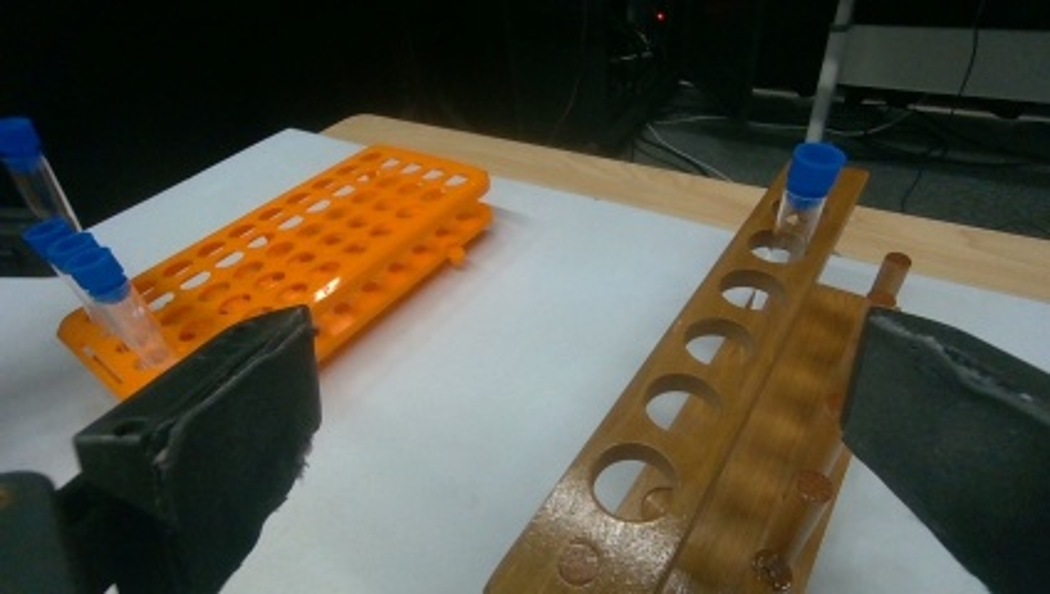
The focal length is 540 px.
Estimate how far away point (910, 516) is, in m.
0.21
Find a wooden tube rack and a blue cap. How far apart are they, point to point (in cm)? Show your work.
Wooden tube rack: at (711, 525), depth ≈ 20.1 cm
Blue cap: at (818, 159), depth ≈ 18.2 cm
Difference across the image ≈ 13.6 cm
Depth difference = 20.1 - 18.2 = 1.9 cm
Total distance = √(difference across the image² + depth difference²) = √(13.6² + 1.9²) = 13.7 cm
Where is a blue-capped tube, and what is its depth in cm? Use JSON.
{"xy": [97, 271], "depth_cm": 20.8}
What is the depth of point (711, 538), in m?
0.20
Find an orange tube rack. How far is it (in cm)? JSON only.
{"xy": [340, 243], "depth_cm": 32.0}
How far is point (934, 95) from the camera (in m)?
1.69
